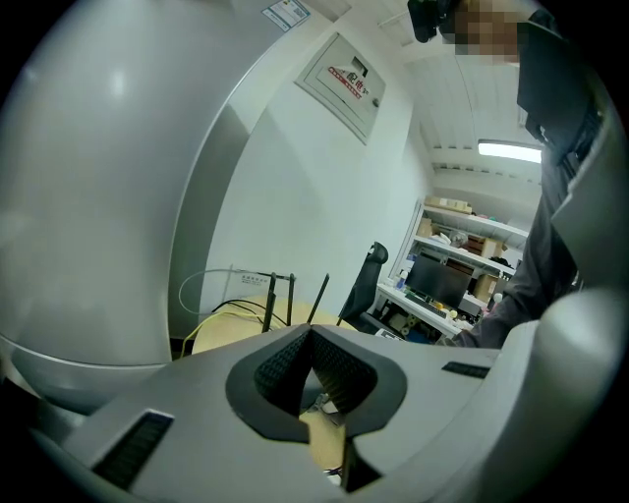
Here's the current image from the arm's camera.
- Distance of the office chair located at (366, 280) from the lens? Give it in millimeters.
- 1260 mm.
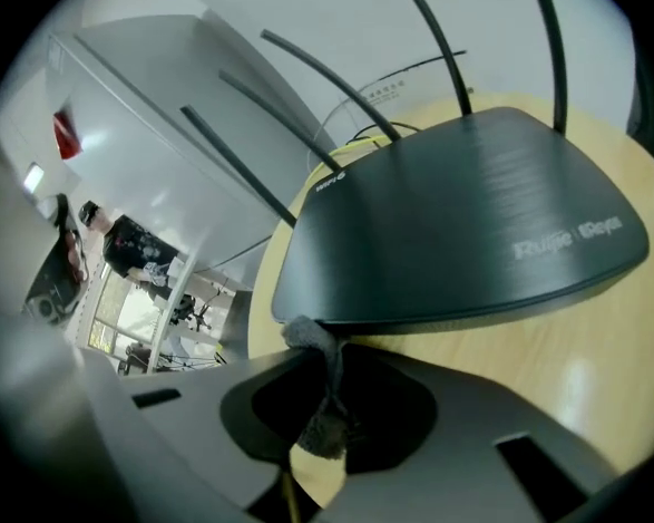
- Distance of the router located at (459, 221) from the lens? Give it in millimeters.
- 73 mm.
